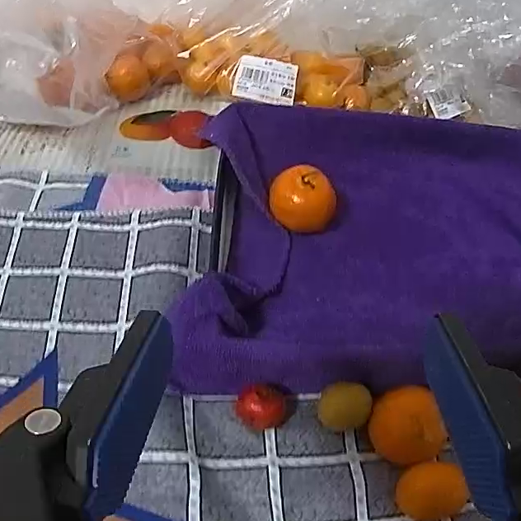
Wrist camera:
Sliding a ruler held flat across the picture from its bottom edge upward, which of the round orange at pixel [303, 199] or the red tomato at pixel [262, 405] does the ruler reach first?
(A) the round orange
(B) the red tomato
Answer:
(B) the red tomato
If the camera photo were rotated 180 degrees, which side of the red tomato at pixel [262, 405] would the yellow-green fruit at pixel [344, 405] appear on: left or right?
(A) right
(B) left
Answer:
(B) left
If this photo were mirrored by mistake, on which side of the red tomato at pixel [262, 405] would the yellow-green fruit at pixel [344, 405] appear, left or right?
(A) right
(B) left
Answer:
(B) left
